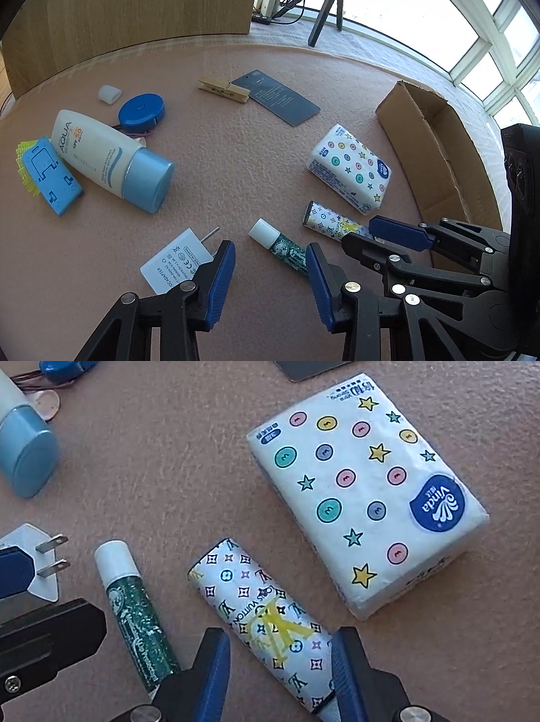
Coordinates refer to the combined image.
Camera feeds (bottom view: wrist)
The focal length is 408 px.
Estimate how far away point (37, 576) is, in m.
0.158
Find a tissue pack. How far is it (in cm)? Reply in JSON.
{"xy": [363, 486], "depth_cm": 12.6}
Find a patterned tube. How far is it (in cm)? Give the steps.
Position in the image: (262, 612)
Endpoints: (259, 659), (307, 614)
Size in pixels = √((307 − 259)² + (659 − 614)²) = 66 px
Physical size ≈ 2.3 cm
Distance from the camera = focal length × physical size ÷ size in pixels = 408 × 2.3 ÷ 66 = 14.2 cm
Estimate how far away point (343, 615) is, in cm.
14.1
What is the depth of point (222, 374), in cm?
19.7
